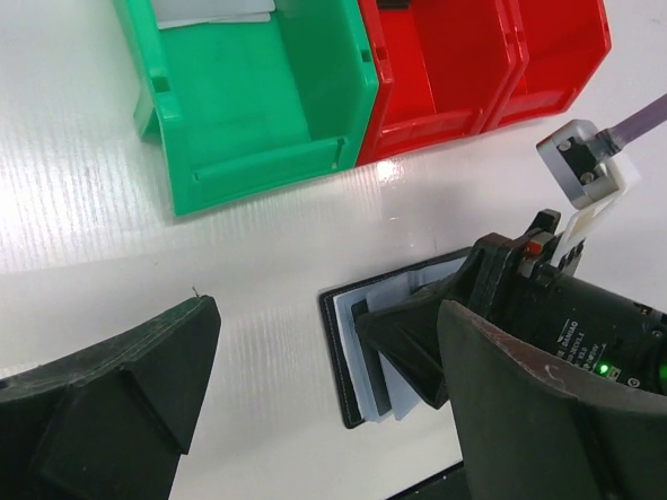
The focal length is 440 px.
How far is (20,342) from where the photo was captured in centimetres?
23.1

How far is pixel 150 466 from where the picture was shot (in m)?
0.10

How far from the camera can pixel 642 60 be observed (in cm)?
52.1

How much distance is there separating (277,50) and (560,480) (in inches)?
11.72

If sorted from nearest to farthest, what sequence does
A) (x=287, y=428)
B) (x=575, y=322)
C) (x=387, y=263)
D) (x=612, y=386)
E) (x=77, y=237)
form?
(x=612, y=386), (x=575, y=322), (x=77, y=237), (x=287, y=428), (x=387, y=263)

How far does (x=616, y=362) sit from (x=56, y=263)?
11.44 inches

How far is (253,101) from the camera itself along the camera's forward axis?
0.953 feet

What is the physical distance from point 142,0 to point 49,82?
8.8 cm

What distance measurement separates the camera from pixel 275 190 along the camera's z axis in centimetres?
30.0

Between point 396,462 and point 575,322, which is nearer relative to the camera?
point 575,322

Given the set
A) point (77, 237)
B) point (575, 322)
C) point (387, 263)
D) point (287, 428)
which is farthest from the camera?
point (387, 263)

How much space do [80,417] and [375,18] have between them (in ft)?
0.78

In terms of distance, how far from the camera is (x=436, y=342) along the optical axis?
253 millimetres

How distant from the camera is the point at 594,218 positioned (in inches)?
8.72

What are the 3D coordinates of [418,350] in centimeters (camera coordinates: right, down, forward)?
(5.1, 6.0, 26.2)

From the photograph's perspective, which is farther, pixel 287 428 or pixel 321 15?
pixel 287 428

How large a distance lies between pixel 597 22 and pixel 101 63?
0.37 metres

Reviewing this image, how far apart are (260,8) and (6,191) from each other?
0.19 meters

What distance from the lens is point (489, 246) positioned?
0.22 meters

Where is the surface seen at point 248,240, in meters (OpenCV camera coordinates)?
(-0.055, -0.006, 0.291)

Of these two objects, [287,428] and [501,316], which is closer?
[501,316]

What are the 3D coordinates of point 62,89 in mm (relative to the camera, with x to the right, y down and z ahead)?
(-148, -87, 242)

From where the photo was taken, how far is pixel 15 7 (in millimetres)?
233
